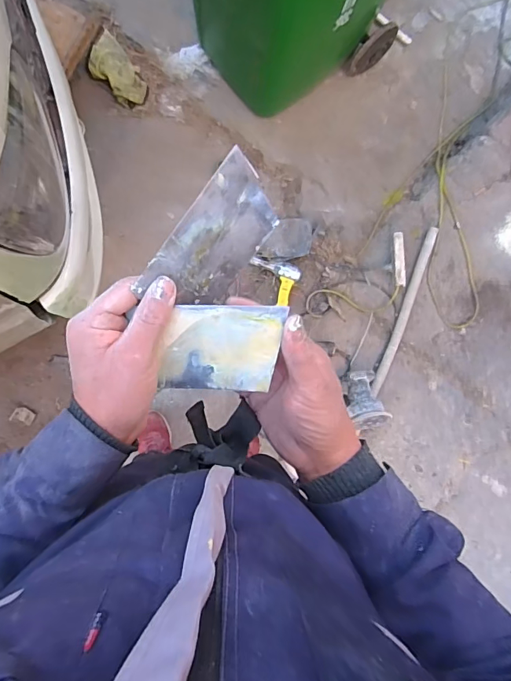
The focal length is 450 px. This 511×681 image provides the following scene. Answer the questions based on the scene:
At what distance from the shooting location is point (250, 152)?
1.544 meters

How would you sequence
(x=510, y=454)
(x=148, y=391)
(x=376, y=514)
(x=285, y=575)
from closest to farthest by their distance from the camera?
1. (x=285, y=575)
2. (x=148, y=391)
3. (x=376, y=514)
4. (x=510, y=454)

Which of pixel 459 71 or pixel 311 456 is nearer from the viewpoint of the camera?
pixel 311 456

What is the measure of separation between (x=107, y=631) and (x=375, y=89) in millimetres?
1828

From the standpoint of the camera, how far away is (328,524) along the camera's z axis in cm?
40.4

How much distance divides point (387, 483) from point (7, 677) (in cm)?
31.0

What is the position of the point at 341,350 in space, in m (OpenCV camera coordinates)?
(0.284, 0.034, 1.525)

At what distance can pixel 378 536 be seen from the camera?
38.1 cm

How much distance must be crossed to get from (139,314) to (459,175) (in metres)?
1.552

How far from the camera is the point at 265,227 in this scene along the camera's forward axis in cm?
37.6

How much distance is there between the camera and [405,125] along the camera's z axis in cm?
164.7

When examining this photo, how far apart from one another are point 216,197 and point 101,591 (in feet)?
0.895

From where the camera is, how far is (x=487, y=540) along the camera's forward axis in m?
1.533

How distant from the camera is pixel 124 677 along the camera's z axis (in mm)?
187

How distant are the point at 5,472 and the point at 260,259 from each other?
128.1 centimetres

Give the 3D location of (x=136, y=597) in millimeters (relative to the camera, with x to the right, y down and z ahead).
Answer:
(-66, 142, 240)

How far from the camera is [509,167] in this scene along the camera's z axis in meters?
1.537

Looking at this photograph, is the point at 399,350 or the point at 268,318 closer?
the point at 268,318

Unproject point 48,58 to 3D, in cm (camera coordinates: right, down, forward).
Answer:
(-47.8, -64.9, 100.3)

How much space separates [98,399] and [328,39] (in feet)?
4.513

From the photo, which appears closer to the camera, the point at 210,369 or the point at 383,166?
the point at 210,369

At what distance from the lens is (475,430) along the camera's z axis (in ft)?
5.069

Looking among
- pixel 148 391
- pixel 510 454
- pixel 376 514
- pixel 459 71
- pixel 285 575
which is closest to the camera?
pixel 285 575
